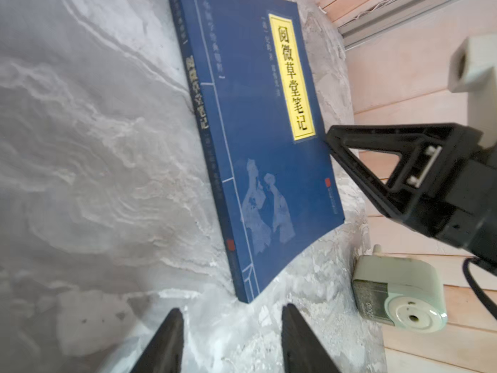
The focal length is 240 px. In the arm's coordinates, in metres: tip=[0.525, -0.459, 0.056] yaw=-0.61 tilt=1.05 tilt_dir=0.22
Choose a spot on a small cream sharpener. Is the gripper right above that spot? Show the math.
Small cream sharpener: pixel (395, 284)
Where the gripper would land: (185, 302)
Error right in the picture ≈ 0.259 m
Error up in the picture ≈ -0.023 m (as if seen from straight overhead; perspective puts the point's pixel above the landing spot)
Picture right, in the arm's axes = (cos(yaw), sin(yaw)) = (cos(-0.61), sin(-0.61)) = (0.820, -0.573)
Picture up, in the arm's axes = (-sin(yaw), cos(yaw)) = (0.573, 0.820)
Move = error right × picture right + error up × picture up = 0.259 × (0.820, -0.573) + (-0.023) × (0.573, 0.820) = (0.199, -0.167) m
New position = tip + move = (0.525, -0.459) + (0.199, -0.167) = (0.724, -0.626) m
Distance to move = √(0.199² + (-0.167)²) = 0.260 m
Lined up (within 0.02 m)? 0.260 ≥ 0.02, so no
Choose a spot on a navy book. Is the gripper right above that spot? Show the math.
Navy book: pixel (259, 122)
Where the gripper would land: (185, 302)
Error right in the picture ≈ 0.044 m
Error up in the picture ≈ 0.096 m
Picture right, in the arm's axes = (cos(yaw), sin(yaw)) = (cos(-0.61), sin(-0.61)) = (0.820, -0.573)
Picture up, in the arm's axes = (-sin(yaw), cos(yaw)) = (0.573, 0.820)
Move = error right × picture right + error up × picture up = 0.044 × (0.820, -0.573) + 0.096 × (0.573, 0.820) = (0.091, 0.054) m
New position = tip + move = (0.525, -0.459) + (0.091, 0.054) = (0.616, -0.405) m
Distance to move = √(0.091² + 0.054²) = 0.106 m
Lined up (within 0.02 m)? 0.106 ≥ 0.02, so no
